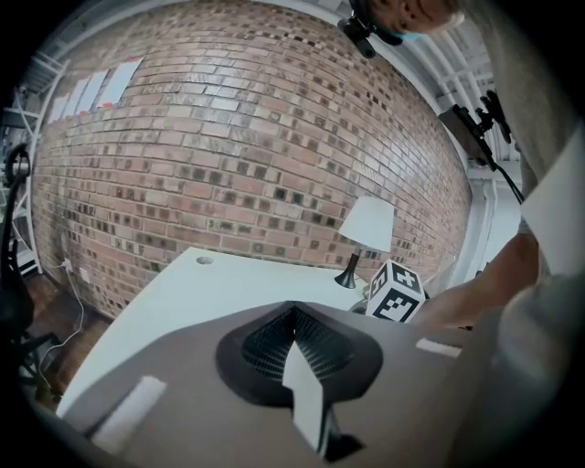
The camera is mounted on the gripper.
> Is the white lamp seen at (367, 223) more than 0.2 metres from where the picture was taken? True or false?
True.
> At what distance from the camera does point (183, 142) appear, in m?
0.391 metres.
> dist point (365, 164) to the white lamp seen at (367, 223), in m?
0.381 metres.
